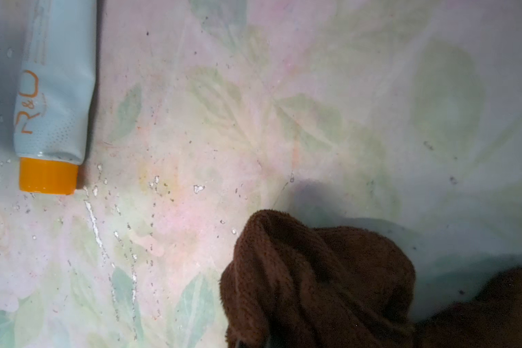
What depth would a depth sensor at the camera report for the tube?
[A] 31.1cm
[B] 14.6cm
[B]

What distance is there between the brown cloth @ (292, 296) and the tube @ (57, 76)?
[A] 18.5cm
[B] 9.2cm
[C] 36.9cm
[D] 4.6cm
[A]

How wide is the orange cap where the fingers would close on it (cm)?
2.0cm.

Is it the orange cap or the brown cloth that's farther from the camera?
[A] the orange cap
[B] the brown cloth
[A]

